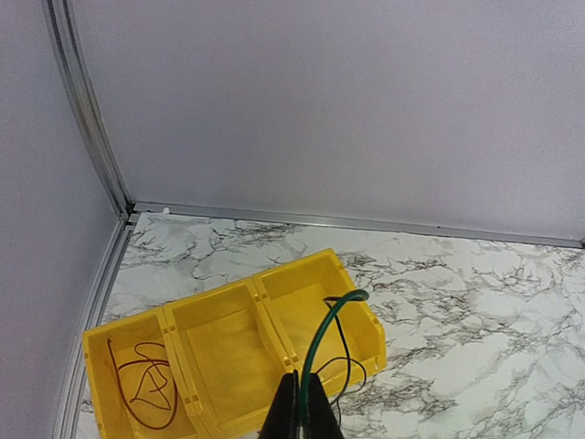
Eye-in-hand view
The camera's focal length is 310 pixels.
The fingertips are 324 millimeters off the table.
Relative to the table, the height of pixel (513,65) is 348 millimeters.
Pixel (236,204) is 0 millimeters above the table.
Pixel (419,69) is 299 millimeters above the table.
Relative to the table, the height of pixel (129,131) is 158 millimeters.
